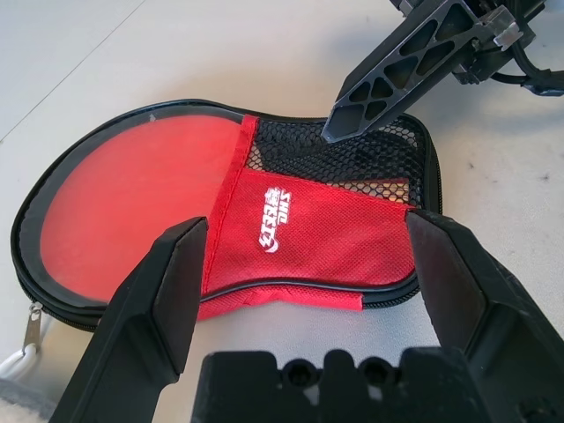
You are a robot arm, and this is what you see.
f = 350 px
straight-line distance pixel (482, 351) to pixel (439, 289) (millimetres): 22
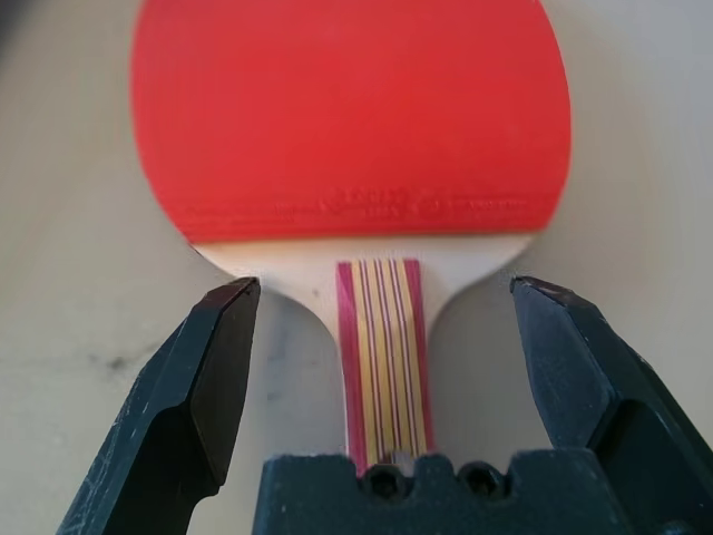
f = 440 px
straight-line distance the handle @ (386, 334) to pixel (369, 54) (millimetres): 84
